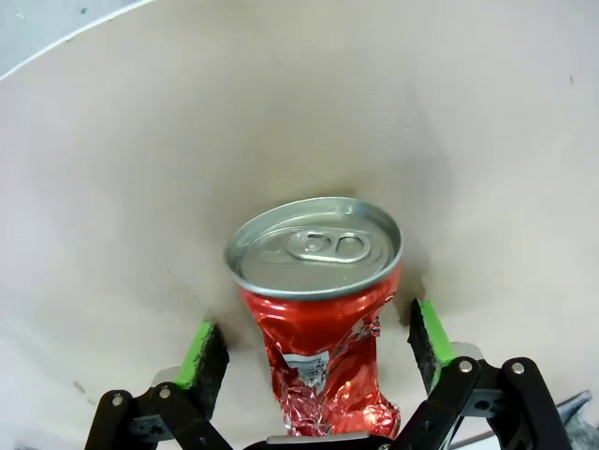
Query: Give me the range from the camera to the surface at (125, 131). (Unit: inches)
Result: 4.1 in
Query: Along the viewing direction, how far away is the surface at (398, 291), in inches?
Result: 5.4 in
Query: What's the depth to the surface at (94, 255), in inches?
Result: 4.9 in
Query: Estimate the distance from the camera to the surface at (553, 215). (Unit: inches)
Result: 4.9 in
Query: Checking: how far is the surface at (347, 391) from my camera right now, in inches?
Result: 4.8 in
Query: What distance is the surface at (466, 236) from the camera at, in inches?
Result: 5.0 in
Query: Can you tell if the surface at (61, 31) is more than 2 in away from the camera?
Result: yes
